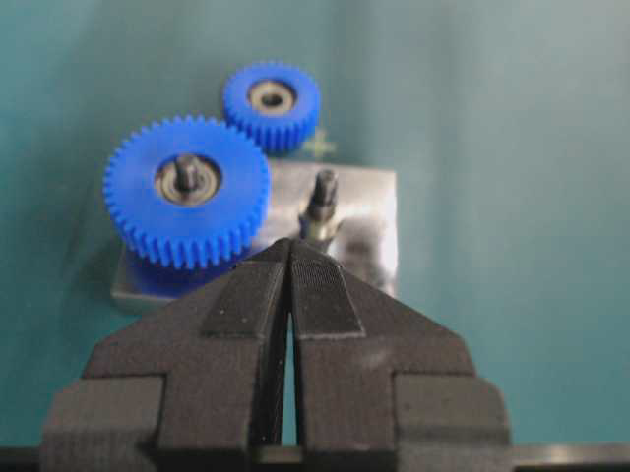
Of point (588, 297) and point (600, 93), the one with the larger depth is point (600, 93).
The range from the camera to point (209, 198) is 30.7 cm.
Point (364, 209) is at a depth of 36.0 cm.
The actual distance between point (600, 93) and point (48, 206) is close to 38.3 cm.
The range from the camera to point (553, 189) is 40.0 cm.
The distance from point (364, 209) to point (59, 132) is 20.1 cm.
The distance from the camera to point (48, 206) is 36.8 cm.
